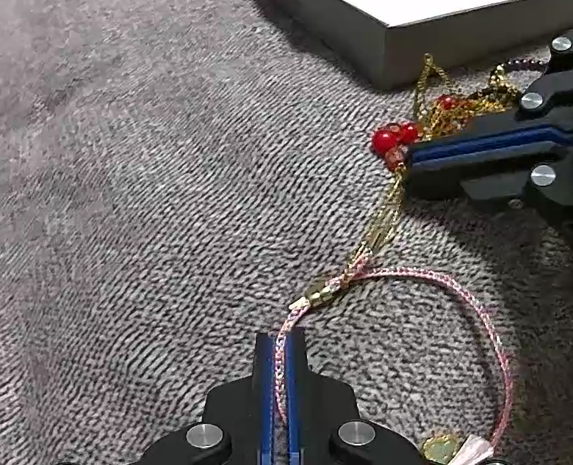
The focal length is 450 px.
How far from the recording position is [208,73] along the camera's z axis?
0.684 ft

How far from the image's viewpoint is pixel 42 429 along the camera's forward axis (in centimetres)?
11.7

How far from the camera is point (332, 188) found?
0.518 ft

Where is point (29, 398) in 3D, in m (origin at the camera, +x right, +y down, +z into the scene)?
(-0.083, 0.054, 0.123)

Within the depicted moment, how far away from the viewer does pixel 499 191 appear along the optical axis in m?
0.12

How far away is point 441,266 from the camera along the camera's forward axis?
0.14m

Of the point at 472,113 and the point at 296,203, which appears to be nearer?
the point at 296,203

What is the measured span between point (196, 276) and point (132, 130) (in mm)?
87

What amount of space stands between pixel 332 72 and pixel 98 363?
0.521 ft

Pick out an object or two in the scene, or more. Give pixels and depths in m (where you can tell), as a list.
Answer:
- grey blanket [23,153]: 0.192 m
- pink braided bracelet [471,329]

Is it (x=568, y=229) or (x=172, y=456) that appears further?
(x=568, y=229)

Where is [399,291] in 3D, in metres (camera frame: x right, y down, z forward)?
(0.035, 0.018, 0.137)

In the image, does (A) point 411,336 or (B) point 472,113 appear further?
(B) point 472,113

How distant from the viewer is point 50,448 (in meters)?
0.11

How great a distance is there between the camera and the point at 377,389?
4.91 inches

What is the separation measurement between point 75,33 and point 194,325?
0.722 ft

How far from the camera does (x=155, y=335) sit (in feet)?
0.43

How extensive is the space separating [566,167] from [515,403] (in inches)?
2.89
